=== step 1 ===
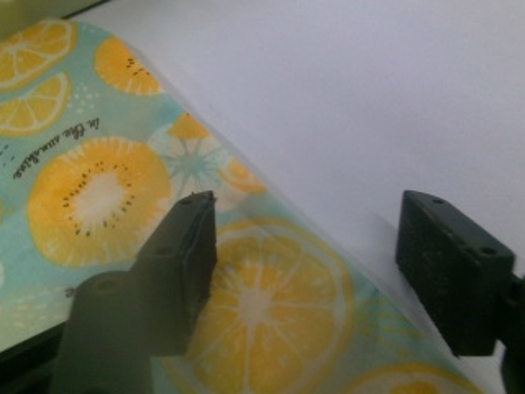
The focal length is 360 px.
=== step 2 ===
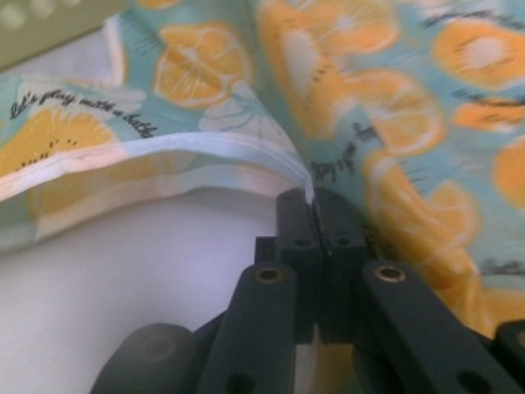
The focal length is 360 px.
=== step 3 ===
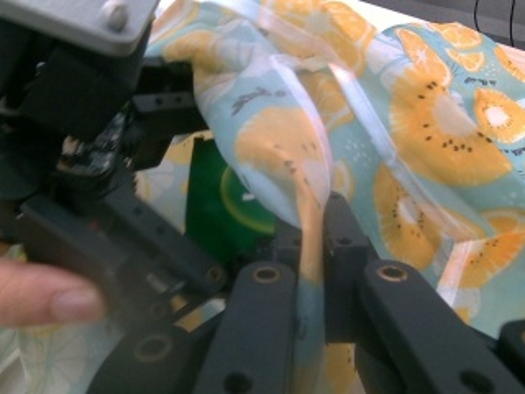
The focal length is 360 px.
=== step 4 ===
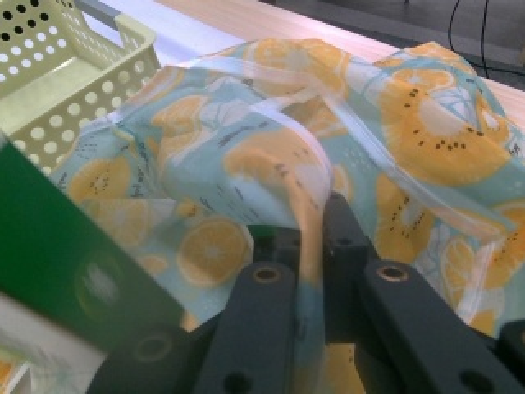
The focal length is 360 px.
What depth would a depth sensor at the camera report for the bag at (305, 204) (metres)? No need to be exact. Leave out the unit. 0.09
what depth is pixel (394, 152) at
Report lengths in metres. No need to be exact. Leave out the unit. 0.16
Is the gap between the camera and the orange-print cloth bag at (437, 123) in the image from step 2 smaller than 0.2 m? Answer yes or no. yes
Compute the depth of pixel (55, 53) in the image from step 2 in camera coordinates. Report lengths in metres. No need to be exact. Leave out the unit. 0.19
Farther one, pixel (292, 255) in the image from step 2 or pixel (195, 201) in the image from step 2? pixel (195, 201) in the image from step 2
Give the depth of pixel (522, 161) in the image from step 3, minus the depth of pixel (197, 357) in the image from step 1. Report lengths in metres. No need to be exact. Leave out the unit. 0.13
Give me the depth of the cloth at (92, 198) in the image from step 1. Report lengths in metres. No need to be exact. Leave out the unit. 0.12
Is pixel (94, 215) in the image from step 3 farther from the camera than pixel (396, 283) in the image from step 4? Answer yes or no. yes
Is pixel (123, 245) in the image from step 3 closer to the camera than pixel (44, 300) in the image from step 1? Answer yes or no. no
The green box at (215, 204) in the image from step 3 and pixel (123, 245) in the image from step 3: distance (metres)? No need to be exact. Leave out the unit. 0.05
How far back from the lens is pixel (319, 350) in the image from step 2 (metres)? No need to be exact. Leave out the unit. 0.08
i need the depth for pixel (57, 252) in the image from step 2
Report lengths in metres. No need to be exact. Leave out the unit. 0.11
